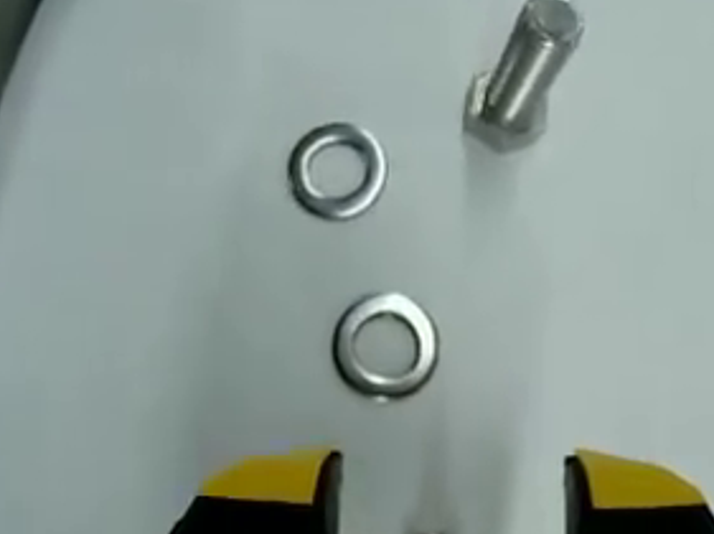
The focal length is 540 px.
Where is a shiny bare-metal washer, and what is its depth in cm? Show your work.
Pixel: (392, 306)
Endpoints: (384, 293), (384, 397)
Span in pixels = 397 − 293 = 104 px
True span ≈ 3.6 cm
Depth = focal length × true span ÷ span in pixels = 540 × 3.6 ÷ 104 = 18.7 cm
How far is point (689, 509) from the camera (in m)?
0.074
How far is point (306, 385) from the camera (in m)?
0.174
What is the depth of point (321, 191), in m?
0.190
